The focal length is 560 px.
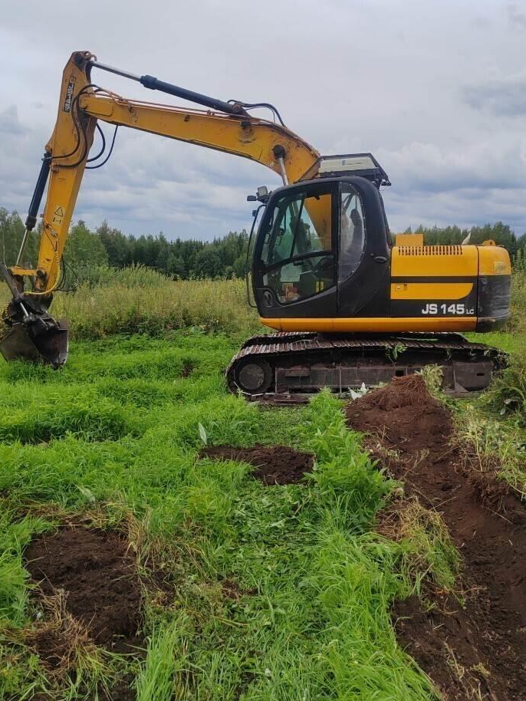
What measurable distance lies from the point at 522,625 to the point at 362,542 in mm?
866

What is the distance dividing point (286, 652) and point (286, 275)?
522 cm

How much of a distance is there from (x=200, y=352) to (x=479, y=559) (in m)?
6.84

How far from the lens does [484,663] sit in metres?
2.41

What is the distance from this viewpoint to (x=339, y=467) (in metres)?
3.68

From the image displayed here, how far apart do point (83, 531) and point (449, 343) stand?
5504mm

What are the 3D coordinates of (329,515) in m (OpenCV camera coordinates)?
(0.41, 1.01, 3.38)

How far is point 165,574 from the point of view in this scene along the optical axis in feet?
9.70

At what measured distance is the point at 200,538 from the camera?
10.5ft

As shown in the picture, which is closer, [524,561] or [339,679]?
[339,679]

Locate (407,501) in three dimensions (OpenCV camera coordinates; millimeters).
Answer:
(930, 974, 3555)

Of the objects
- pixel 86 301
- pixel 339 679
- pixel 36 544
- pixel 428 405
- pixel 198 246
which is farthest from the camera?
pixel 198 246

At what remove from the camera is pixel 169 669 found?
90.3 inches

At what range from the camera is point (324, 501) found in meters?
3.55

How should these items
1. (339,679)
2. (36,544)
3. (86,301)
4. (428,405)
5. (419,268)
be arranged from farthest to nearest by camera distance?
(86,301) → (419,268) → (428,405) → (36,544) → (339,679)

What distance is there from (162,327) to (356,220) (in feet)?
19.7

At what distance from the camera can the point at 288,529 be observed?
11.3 feet

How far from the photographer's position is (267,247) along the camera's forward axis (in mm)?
7146

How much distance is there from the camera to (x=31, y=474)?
384 centimetres

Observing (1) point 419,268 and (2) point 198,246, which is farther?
(2) point 198,246

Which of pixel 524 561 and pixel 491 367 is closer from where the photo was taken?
pixel 524 561

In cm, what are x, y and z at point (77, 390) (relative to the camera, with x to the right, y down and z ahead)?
(-198, 43, 591)

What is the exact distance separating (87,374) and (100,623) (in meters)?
5.61
